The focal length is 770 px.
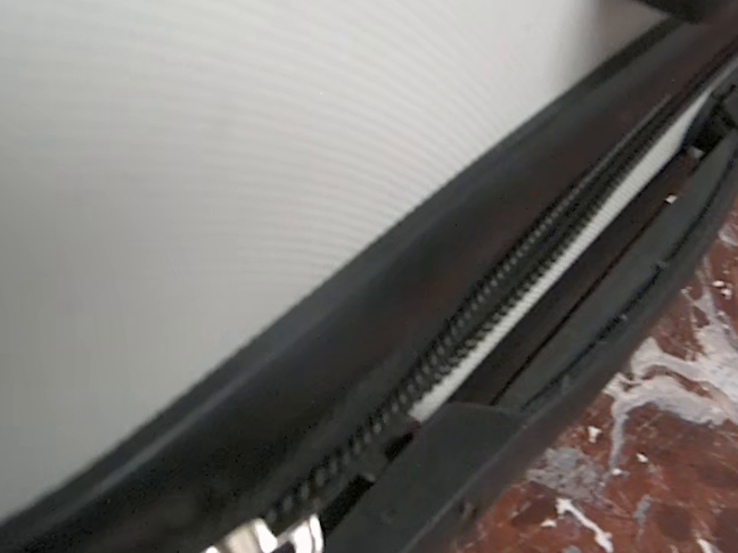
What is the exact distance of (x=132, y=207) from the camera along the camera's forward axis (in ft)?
0.19

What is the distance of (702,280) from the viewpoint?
0.27 m

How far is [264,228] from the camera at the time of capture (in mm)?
68

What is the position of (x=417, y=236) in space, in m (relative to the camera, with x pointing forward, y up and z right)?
(0.083, 0.004, 0.005)

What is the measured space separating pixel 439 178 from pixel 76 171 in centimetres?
4.3

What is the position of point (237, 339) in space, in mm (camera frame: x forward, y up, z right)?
(73, -5, -13)

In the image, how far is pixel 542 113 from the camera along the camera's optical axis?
9.4 centimetres

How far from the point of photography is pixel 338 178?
0.07 metres

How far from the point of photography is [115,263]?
0.194 feet

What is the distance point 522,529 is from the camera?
0.20 metres

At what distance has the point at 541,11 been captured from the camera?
0.08 metres

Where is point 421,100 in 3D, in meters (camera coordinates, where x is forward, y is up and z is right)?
(0.076, 0.017, 0.005)

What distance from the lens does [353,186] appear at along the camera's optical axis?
0.07 m
